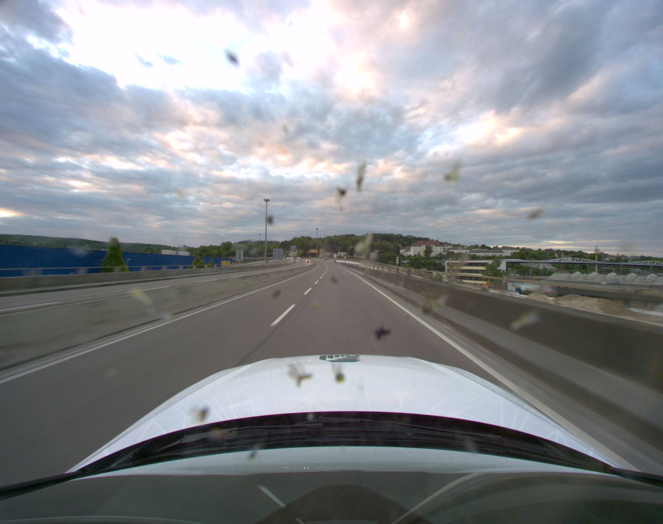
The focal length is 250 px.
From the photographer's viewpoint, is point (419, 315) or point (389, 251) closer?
point (419, 315)

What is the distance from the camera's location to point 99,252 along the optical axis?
56.4 meters

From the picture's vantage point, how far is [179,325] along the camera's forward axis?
619 centimetres

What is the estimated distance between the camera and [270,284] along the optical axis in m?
17.3

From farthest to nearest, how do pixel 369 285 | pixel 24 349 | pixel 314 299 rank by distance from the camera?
pixel 369 285
pixel 314 299
pixel 24 349

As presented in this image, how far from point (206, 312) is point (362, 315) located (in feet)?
16.0

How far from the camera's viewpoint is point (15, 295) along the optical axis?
36.4 ft

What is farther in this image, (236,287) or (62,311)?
(236,287)

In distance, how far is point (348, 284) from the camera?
16.9 metres

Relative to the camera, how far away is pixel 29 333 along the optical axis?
456 cm

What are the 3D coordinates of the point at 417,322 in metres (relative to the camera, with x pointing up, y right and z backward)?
(-1.50, 2.01, -6.11)

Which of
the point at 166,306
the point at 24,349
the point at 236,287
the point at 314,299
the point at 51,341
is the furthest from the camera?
the point at 236,287

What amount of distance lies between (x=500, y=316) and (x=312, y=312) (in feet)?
15.8

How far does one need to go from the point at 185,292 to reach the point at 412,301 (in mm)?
8309

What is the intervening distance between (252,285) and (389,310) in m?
10.5

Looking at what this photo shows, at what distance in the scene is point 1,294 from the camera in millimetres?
10641

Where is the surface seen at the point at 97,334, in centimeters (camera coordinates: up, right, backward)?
(-152, -499, -519)

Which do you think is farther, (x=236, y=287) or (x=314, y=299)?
(x=236, y=287)

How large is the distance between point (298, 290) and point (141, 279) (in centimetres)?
1374

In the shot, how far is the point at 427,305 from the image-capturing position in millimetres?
7445

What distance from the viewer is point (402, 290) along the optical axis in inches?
453

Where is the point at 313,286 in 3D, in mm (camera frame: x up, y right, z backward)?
(-1628, -1445, -15706)

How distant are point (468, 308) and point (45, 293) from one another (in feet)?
60.2
